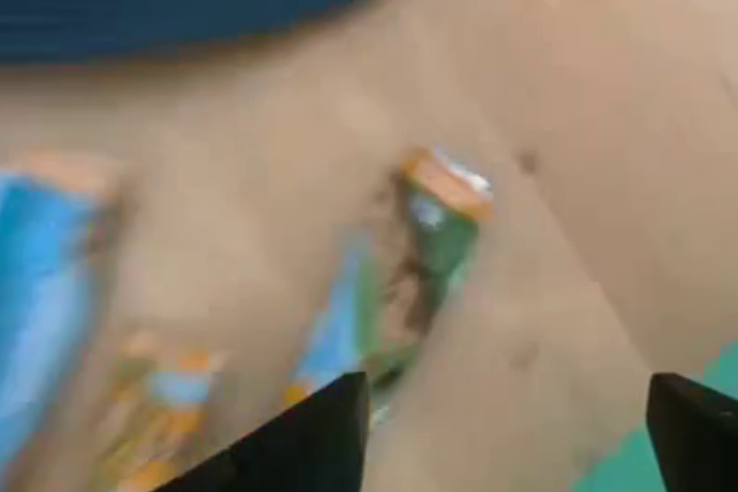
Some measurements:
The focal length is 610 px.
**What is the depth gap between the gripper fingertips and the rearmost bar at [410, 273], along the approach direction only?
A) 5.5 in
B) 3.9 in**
B

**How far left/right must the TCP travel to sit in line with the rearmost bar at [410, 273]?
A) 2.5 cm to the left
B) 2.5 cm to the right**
A

